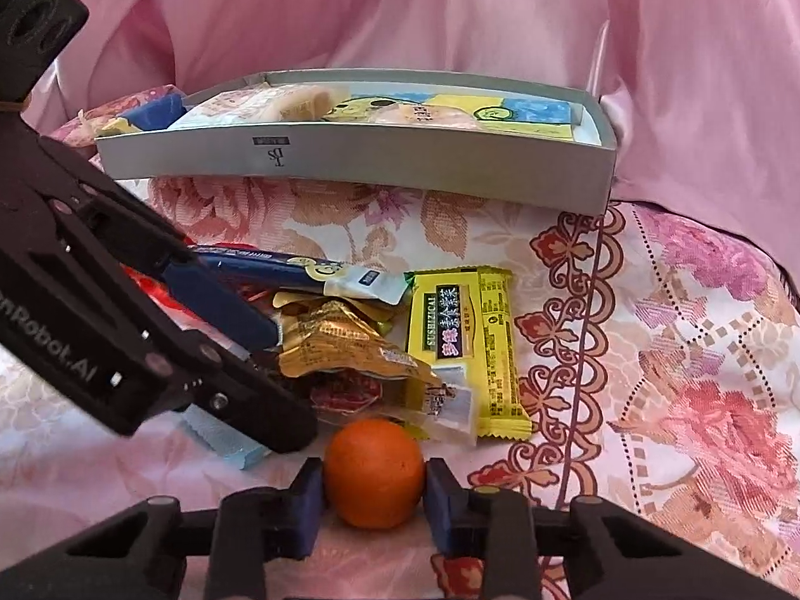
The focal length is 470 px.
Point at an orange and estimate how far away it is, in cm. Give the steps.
Position in the image: (374, 469)
Edge pixels: (370, 528), (377, 418)
Apparent size = √((377 - 370)² + (528 - 418)²) = 110 px
Actual size ≈ 3.3 cm
Distance = focal length × actual size / apparent size = 470 × 3.3 / 110 = 14.1 cm
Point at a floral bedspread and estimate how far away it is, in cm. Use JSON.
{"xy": [681, 392], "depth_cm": 19.7}
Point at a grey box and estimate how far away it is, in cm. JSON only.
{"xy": [536, 171], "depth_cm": 19.9}
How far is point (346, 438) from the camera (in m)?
0.137
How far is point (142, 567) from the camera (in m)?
0.061
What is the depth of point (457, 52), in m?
0.401
